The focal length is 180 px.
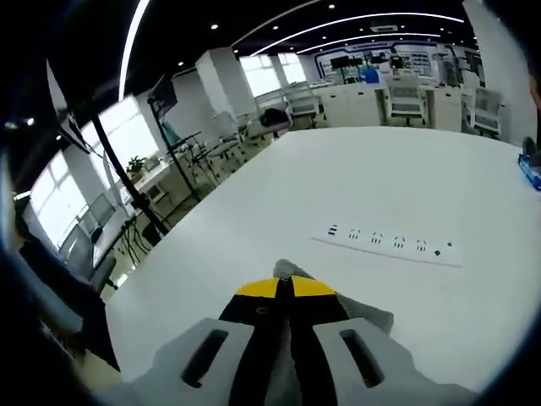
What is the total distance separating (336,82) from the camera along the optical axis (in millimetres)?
4650

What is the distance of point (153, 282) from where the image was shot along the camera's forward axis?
1.130 feet

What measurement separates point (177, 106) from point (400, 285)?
5.053 m

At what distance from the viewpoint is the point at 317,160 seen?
22.41 inches

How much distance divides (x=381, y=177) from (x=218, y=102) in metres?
4.330

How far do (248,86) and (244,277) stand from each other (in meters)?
4.710

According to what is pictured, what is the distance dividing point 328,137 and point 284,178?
1.020 ft

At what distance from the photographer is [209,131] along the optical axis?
170.89 inches

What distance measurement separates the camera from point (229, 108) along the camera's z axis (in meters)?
3.631

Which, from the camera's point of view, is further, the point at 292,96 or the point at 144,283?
the point at 292,96

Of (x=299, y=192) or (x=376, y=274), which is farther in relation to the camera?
(x=299, y=192)

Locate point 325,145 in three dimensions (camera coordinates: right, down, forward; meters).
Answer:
(0.173, -0.194, 0.642)

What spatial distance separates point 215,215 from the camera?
50.6 cm

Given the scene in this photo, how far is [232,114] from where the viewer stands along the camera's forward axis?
3.658m

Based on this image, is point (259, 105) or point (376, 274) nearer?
point (376, 274)

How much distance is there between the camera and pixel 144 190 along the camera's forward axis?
151.1 centimetres

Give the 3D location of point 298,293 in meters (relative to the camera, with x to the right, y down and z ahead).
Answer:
(0.010, 0.053, 0.088)

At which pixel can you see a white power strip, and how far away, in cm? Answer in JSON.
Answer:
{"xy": [388, 244], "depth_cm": 25.2}
